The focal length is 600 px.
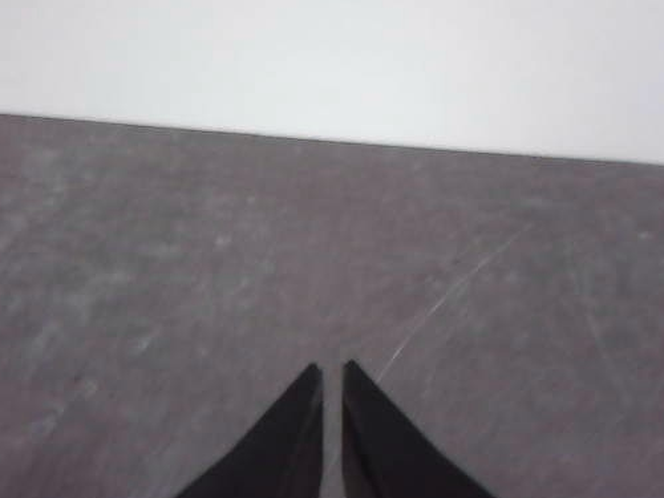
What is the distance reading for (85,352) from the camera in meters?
0.34

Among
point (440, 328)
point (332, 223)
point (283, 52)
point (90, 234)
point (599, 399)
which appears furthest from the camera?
point (283, 52)

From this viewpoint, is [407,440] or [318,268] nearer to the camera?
[407,440]

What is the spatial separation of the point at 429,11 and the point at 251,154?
25.0 centimetres

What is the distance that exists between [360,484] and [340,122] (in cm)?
64.6

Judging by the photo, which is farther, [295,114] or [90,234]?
[295,114]

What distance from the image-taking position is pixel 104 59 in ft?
2.21

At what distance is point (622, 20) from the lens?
26.10 inches

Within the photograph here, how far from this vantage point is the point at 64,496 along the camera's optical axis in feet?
0.85

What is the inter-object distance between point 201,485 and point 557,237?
1.705 ft

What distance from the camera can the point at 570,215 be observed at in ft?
1.96

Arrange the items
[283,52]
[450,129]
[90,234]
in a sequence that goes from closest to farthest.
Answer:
1. [90,234]
2. [283,52]
3. [450,129]

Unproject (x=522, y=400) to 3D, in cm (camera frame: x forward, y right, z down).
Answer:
(34.5, 10.9, 8.7)

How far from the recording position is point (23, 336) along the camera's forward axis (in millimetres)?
350

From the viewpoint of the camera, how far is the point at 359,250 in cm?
48.8

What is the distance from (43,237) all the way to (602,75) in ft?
2.01

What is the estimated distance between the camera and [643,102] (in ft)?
2.33

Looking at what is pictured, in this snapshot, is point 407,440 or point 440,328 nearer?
point 407,440

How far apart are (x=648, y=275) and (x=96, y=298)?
43.1 centimetres

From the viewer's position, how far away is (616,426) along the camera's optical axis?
1.096 feet

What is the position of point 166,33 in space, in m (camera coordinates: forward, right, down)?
(0.661, -0.183, -0.239)

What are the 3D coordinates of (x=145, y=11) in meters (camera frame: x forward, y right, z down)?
(0.649, -0.203, -0.259)

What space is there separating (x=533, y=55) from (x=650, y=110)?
0.16m
